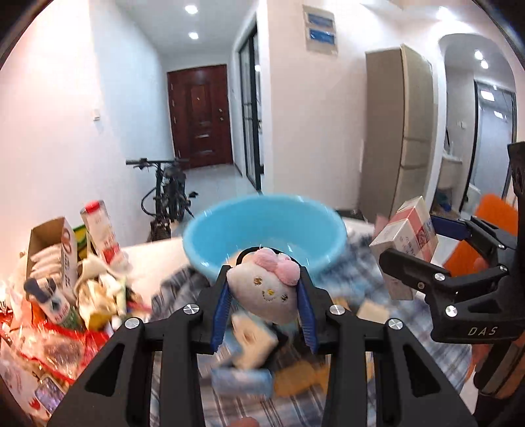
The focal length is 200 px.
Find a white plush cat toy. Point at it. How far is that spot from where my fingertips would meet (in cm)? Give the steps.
Where the fingertips would meet: pixel (260, 272), depth: about 13.1 cm
White plush cat toy: pixel (263, 283), depth: about 10.0 cm
Ahead = object depth - fingertip depth = 10.0 - 13.1 = -3.1 cm
Right of the fingertips: about 0.1 cm
Down from the fingertips: about -0.2 cm
Total distance = sqrt(ahead^2 + right^2 + down^2) = sqrt((-3.1)^2 + 0.1^2 + (-0.2)^2) = 3.1 cm
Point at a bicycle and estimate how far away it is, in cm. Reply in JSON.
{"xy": [166, 186], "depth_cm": 175.5}
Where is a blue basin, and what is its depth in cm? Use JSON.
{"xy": [298, 226], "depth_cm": 47.5}
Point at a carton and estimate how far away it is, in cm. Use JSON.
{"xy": [409, 232], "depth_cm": 12.5}
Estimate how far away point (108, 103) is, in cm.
98.4
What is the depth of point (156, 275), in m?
0.424
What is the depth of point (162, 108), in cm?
267.3
